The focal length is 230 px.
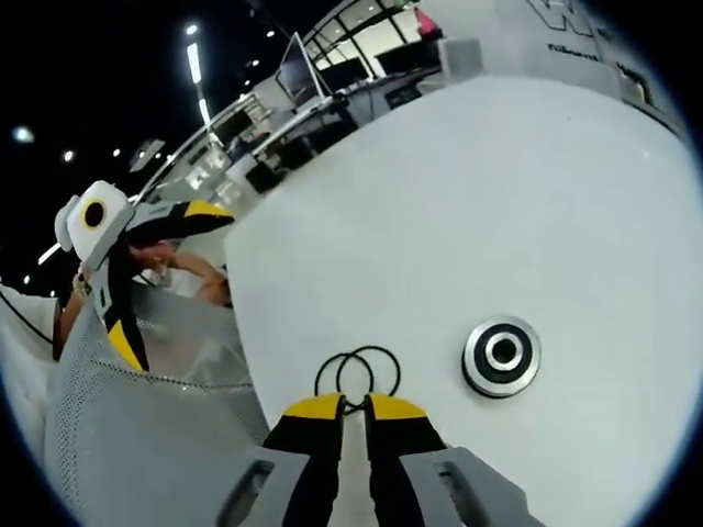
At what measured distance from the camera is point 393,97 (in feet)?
5.08

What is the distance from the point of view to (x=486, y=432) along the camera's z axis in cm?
8.7

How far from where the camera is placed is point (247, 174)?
324.3 cm

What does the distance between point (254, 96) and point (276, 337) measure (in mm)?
5152

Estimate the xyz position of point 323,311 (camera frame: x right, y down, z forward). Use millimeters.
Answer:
(-26, 27, 192)

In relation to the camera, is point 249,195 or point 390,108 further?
point 249,195

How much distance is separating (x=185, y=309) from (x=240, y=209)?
3.96 m

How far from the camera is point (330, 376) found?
0.498ft

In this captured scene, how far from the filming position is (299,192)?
1.316 feet

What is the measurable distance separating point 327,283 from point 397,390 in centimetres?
11.6

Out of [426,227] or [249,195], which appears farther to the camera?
[249,195]

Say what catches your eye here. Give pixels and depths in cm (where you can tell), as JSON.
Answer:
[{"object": "metal wheel", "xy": [502, 356], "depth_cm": 9.2}, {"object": "rubber rings", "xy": [357, 374]}]

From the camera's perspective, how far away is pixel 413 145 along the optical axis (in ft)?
1.04

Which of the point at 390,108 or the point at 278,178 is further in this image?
the point at 278,178

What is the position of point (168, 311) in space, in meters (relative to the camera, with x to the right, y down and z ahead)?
(-0.213, 0.037, 0.201)

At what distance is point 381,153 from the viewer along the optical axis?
348 mm

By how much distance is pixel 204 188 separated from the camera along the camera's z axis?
3.95 meters

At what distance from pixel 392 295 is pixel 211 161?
5.33 metres
